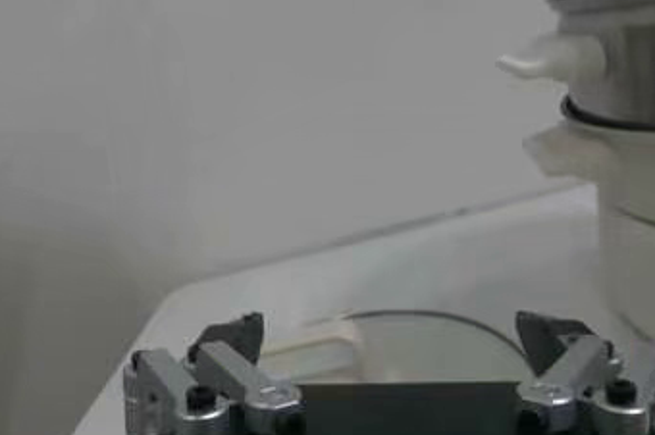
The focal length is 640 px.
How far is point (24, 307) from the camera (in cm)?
76.5
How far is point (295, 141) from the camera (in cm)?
70.8
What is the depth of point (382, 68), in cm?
68.6
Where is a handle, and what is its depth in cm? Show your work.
Position in the image: (559, 56)
Endpoints: (518, 54), (606, 63)
Span in pixels = sqrt((606 - 518)^2 + (63 - 54)^2) = 88 px
Physical span: about 5.1 cm
Distance from the camera = focal length * physical span / span in pixels = 640 * 5.1 / 88 = 37.1 cm
